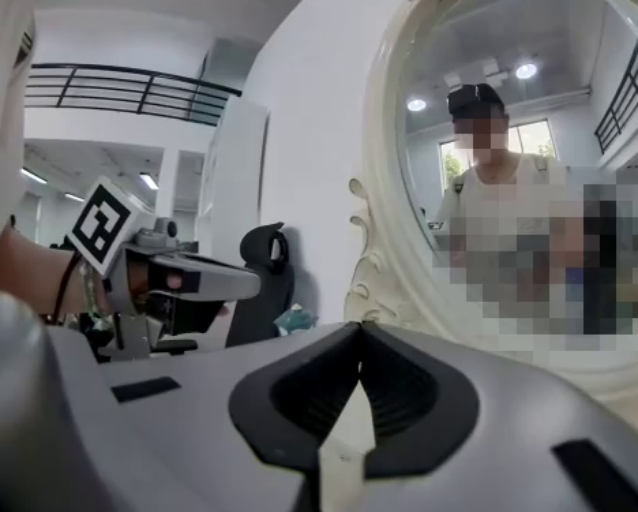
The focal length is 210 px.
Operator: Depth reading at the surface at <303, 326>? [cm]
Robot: 38.4 cm
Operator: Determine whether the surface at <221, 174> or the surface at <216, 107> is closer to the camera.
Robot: The surface at <221, 174>
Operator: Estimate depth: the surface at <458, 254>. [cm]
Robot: 21.6 cm
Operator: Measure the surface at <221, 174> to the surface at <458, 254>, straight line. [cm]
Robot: 118.7 cm
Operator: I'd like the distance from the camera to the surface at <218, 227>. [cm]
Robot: 107.0 cm
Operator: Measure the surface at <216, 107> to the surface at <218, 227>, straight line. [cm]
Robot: 332.8 cm
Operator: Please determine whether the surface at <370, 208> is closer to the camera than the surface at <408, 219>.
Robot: No
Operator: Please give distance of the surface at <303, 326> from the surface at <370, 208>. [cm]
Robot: 24.5 cm
